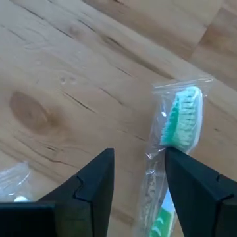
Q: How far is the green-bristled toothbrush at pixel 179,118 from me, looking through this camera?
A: 0.104 m.
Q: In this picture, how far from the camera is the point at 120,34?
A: 0.106 m.
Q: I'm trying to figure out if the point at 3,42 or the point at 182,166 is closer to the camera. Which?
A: The point at 182,166.
